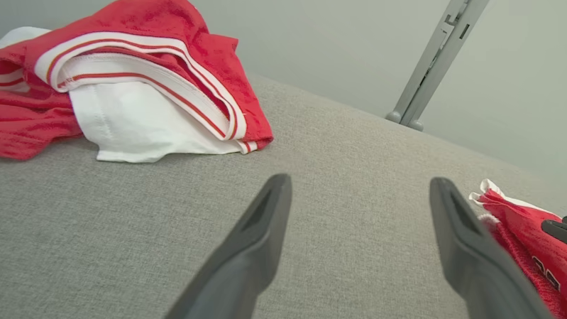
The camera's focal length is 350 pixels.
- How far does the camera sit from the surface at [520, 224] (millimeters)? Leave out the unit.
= 287
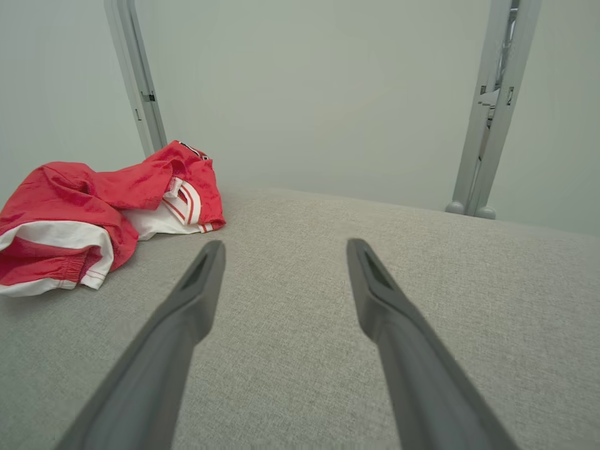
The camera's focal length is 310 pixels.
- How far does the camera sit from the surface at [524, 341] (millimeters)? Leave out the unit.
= 249
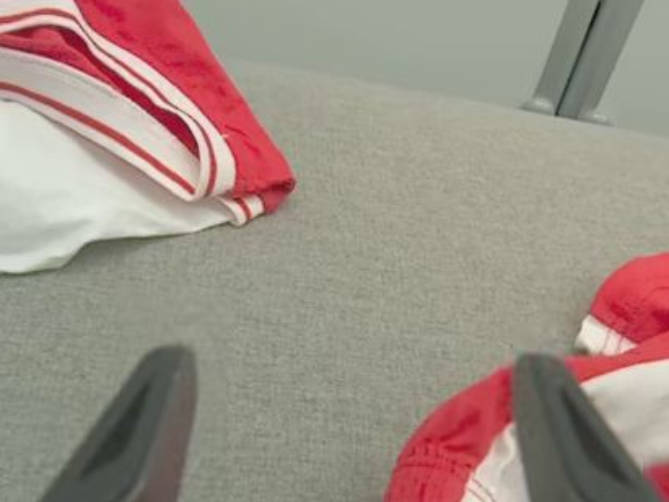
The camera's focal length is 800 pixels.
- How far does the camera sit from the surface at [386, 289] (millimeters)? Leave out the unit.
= 323
